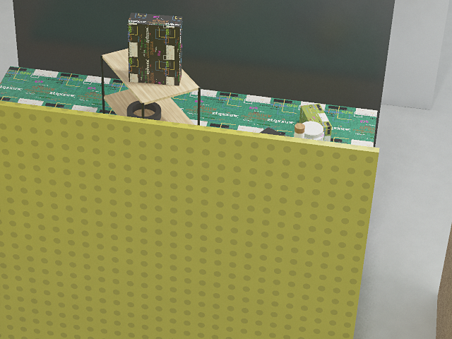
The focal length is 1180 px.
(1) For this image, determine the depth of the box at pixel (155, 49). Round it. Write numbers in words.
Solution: three hundred forty-eight centimetres
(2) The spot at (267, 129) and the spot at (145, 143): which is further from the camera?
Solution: the spot at (267, 129)
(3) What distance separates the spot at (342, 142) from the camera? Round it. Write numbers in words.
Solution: three hundred eighty-eight centimetres
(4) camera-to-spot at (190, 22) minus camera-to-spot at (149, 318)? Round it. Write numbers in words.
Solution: fifty-eight centimetres
